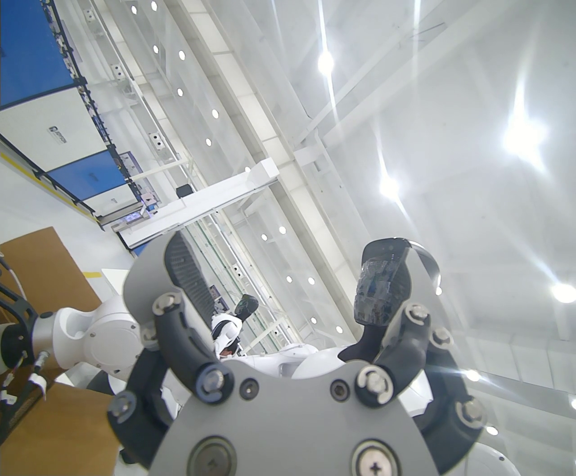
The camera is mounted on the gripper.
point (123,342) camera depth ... 264mm
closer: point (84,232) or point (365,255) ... Point (365,255)
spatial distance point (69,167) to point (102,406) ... 4233mm
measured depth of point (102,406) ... 307mm
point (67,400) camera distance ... 283mm
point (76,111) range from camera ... 2244mm
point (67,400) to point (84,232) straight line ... 4585mm
